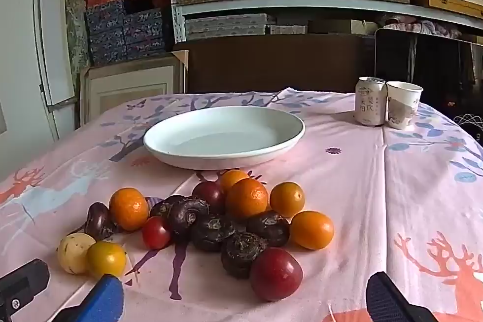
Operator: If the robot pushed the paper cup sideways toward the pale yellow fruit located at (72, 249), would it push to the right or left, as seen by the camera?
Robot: left
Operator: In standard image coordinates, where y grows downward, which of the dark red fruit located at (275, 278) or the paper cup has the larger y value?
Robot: the dark red fruit
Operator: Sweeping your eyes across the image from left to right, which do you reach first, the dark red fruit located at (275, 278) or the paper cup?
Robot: the dark red fruit
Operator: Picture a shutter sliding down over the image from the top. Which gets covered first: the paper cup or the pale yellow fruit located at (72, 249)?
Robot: the paper cup
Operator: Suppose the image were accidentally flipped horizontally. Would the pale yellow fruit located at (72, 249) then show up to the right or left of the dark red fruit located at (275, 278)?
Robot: right
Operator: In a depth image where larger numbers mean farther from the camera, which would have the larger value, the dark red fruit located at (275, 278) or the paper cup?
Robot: the paper cup
